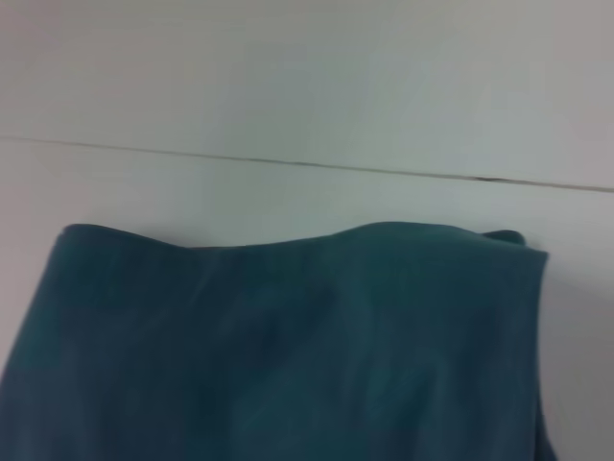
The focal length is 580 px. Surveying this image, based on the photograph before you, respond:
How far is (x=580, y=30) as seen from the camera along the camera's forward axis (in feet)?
1.181

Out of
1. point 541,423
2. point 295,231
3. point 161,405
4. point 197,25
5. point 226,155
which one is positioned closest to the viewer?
point 541,423

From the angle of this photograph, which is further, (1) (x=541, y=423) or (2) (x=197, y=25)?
(2) (x=197, y=25)

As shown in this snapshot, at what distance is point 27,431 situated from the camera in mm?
293

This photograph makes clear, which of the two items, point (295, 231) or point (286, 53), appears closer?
point (295, 231)

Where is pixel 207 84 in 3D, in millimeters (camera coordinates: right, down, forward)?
(-75, -106, 419)

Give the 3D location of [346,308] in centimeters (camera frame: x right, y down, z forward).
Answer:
(1.7, 3.7, 28.6)

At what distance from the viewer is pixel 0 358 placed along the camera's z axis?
326mm

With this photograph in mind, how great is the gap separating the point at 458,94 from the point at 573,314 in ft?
0.505

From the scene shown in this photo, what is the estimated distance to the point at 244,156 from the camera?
370mm

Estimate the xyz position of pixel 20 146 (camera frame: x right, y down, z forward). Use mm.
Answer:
(-214, -64, 430)

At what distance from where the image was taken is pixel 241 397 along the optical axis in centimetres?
27.8

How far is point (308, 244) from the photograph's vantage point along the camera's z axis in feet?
1.043

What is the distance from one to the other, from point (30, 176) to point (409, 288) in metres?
0.282

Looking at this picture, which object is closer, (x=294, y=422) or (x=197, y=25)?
(x=294, y=422)

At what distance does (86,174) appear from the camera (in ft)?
1.297

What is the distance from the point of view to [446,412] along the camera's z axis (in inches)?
9.68

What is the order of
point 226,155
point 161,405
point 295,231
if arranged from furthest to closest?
point 226,155 > point 295,231 > point 161,405

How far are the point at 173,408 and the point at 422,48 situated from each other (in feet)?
0.885

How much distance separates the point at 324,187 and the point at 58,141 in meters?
0.212

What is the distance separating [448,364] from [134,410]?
151mm

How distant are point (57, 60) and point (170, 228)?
0.228m

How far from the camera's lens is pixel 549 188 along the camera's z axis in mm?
304
